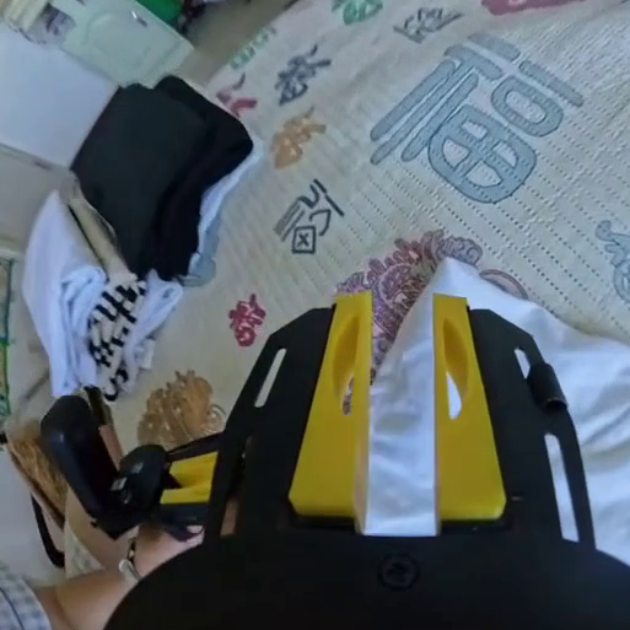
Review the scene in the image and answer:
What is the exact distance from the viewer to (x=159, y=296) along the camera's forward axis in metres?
0.383

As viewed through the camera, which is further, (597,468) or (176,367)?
(176,367)

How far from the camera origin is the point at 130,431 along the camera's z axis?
1.373 feet

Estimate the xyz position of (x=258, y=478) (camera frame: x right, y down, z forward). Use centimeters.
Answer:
(-1.3, 3.3, 6.8)

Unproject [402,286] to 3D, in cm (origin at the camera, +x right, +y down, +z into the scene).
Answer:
(6.2, -2.0, 24.1)

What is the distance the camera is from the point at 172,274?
0.377 m

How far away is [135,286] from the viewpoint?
0.366 meters

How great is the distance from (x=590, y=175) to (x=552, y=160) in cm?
3.0

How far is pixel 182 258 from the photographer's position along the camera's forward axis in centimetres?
37.3

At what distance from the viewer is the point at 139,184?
327mm

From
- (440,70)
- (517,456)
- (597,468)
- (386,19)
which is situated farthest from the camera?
(386,19)

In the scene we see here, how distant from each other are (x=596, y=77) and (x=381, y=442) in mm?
326

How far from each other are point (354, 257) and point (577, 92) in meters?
0.223

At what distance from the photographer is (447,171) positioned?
0.232 metres

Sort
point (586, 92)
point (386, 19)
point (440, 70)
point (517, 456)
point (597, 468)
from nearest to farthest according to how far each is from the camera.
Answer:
point (517, 456), point (597, 468), point (586, 92), point (440, 70), point (386, 19)

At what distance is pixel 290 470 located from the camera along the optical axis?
6.9cm

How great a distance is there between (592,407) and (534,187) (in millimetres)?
151

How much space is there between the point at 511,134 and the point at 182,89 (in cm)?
39.2

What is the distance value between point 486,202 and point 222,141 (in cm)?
25.3

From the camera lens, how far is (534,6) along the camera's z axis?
200 mm

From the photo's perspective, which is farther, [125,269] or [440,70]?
[125,269]

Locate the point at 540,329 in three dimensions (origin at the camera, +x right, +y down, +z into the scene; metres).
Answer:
(0.137, 0.010, 0.181)

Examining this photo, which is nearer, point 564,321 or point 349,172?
point 564,321
